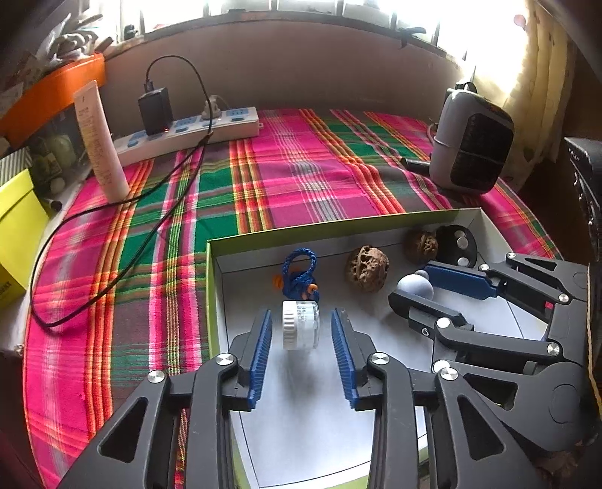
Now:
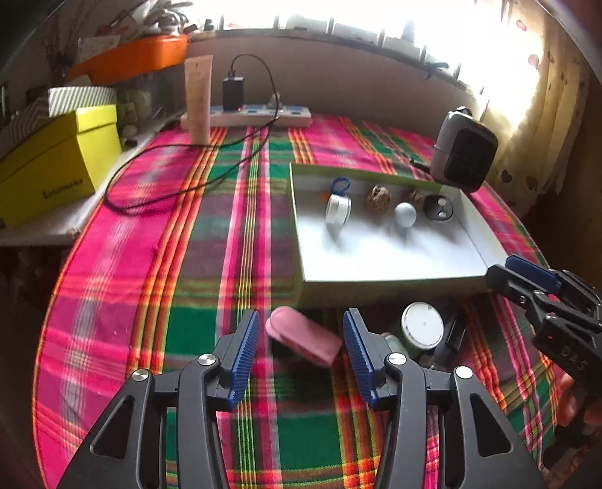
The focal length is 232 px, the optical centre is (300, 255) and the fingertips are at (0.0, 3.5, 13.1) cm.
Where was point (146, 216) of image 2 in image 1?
[66, 338]
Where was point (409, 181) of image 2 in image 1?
[412, 217]
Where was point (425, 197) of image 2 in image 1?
[437, 237]
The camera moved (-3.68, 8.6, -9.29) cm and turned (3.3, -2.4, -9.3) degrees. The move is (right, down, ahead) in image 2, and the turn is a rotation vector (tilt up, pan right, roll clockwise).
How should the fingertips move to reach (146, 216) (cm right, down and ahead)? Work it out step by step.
Same point in image 1: (66, 338)
Lens distortion: too large to triangulate
Depth by eye: about 20.4 cm
Right of the camera: about -16.4 cm
Down from the camera: about -4.2 cm
From the fingertips = (right, down, depth) - fingertips = (-16.4, -4.2, 20.4) - (0.0, 3.5, 13.1) = (-16.4, -7.7, 7.3) cm
Would the fingertips close on that exact spot? no
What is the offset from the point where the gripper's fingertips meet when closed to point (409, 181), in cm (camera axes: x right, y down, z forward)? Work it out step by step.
Same point in image 1: (412, 217)
Lens distortion: too large to triangulate
Depth by eye: about 25.0 cm
Right of the camera: about 13.3 cm
Down from the camera: about -9.1 cm
From the fingertips = (right, down, depth) - fingertips = (13.3, -9.1, 25.0) - (0.0, 3.5, 13.1) = (13.3, -12.6, 11.9) cm
Would the fingertips close on that exact spot? no
